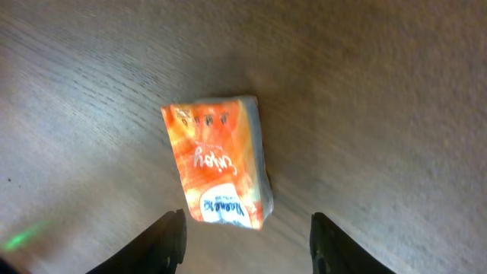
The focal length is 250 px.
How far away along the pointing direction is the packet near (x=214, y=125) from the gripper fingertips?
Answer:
The along-axis distance from the fingertips to the packet works out to 46 millimeters.
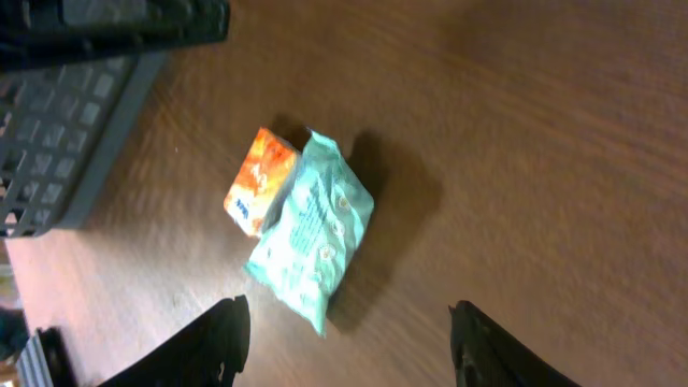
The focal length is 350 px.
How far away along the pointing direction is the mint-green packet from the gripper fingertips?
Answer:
The along-axis distance from the fingertips to the mint-green packet works out to 115 millimeters.
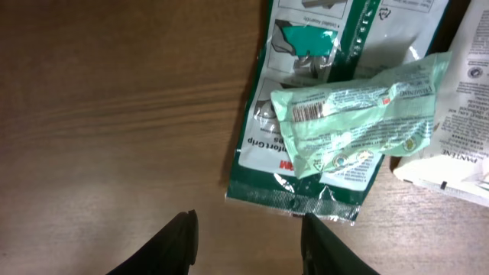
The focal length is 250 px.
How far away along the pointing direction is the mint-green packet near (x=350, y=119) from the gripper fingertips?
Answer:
The along-axis distance from the fingertips to the mint-green packet near (x=350, y=119) works out to 109 millimeters.
